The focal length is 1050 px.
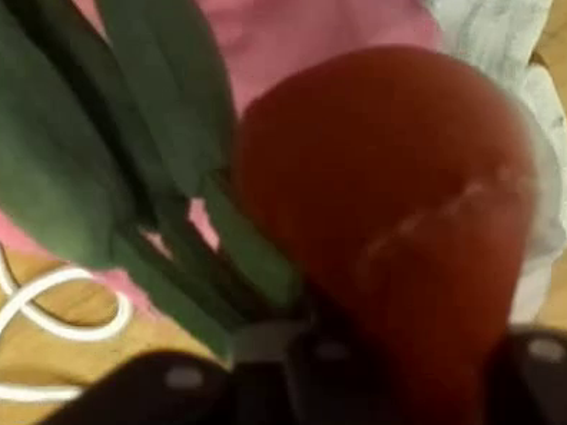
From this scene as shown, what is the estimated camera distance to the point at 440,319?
0.137 meters

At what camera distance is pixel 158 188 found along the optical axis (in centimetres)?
16.2

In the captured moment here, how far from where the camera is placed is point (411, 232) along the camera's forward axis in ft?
0.454

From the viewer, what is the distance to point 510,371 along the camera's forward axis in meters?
0.132

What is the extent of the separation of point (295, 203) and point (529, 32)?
265 millimetres

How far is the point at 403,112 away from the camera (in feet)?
0.497

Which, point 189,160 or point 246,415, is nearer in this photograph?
point 246,415

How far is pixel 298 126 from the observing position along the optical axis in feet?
0.505

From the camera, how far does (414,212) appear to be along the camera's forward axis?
14.0cm

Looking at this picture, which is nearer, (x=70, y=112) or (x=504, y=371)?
(x=504, y=371)

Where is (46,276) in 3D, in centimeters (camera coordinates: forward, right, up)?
(44.1, -10.1, -2.7)

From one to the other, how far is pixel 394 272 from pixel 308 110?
1.24 inches

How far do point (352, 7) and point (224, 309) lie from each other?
0.635 ft

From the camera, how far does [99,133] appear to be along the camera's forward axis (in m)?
0.166

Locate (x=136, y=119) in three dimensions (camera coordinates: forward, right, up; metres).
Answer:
(0.166, -0.024, 0.015)

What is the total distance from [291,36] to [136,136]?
0.547 feet

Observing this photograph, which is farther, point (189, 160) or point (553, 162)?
point (553, 162)

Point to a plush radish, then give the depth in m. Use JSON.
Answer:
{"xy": [384, 172], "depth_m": 0.145}
